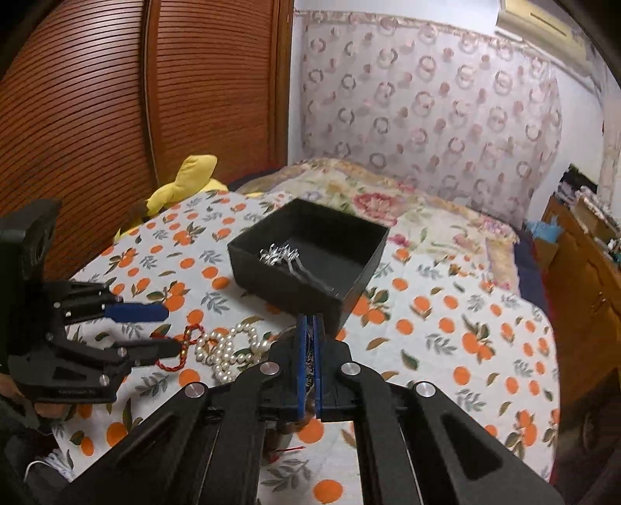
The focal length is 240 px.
### Quick one: depth of the point at column 305, row 267?
About 28.7 cm

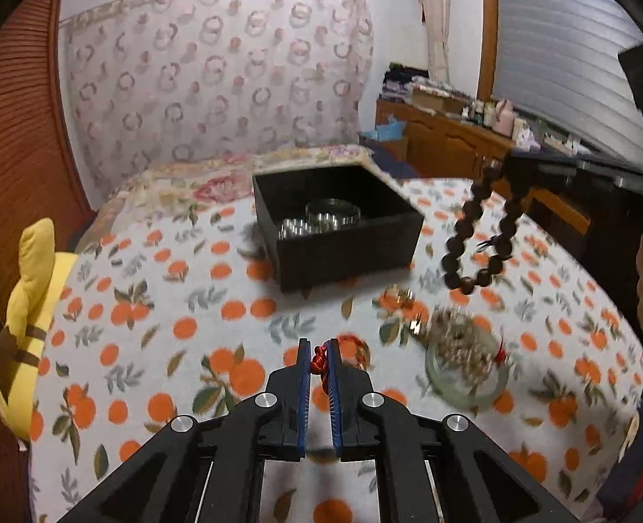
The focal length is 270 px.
### Quick one: depth of the point at column 531, row 165?
About 10.7 cm

